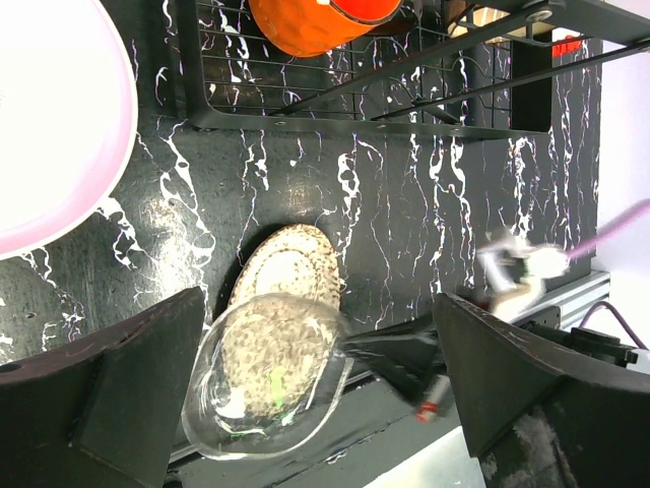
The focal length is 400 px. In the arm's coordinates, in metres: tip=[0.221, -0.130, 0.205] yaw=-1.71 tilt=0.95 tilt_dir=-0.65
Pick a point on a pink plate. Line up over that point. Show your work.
Pink plate: at (68, 97)
Spot straight below the gripper: (181, 254)
Offset right in the picture ≈ -0.073 m
Offset up in the picture ≈ 0.105 m
Picture right, in the arm's axes = (cos(yaw), sin(yaw)) = (cos(-1.71), sin(-1.71)) = (-0.139, -0.990)
Picture up, in the arm's axes = (-sin(yaw), cos(yaw)) = (0.990, -0.139)
Move = offset right × picture right + offset up × picture up = -0.073 × (-0.139, -0.990) + 0.105 × (0.990, -0.139) = (0.114, 0.058) m
New position = tip + move = (0.221, -0.130) + (0.114, 0.058) = (0.335, -0.072) m
Distance to move = √(0.114² + 0.058²) = 0.128 m
Lined up before moving (within 0.02 m)? 0.128 ≥ 0.02, so no
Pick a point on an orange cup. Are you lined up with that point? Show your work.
Orange cup: at (306, 27)
Spot straight below the gripper: (181, 254)
Offset right in the picture ≈ 0.062 m
Offset up in the picture ≈ 0.158 m
Picture right, in the arm's axes = (cos(yaw), sin(yaw)) = (cos(-1.71), sin(-1.71)) = (-0.139, -0.990)
Picture up, in the arm's axes = (-sin(yaw), cos(yaw)) = (0.990, -0.139)
Move = offset right × picture right + offset up × picture up = 0.062 × (-0.139, -0.990) + 0.158 × (0.990, -0.139) = (0.148, -0.083) m
New position = tip + move = (0.221, -0.130) + (0.148, -0.083) = (0.369, -0.213) m
Distance to move = √(0.148² + (-0.083)²) = 0.170 m
Lined up (within 0.02 m)? 0.170 ≥ 0.02, so no
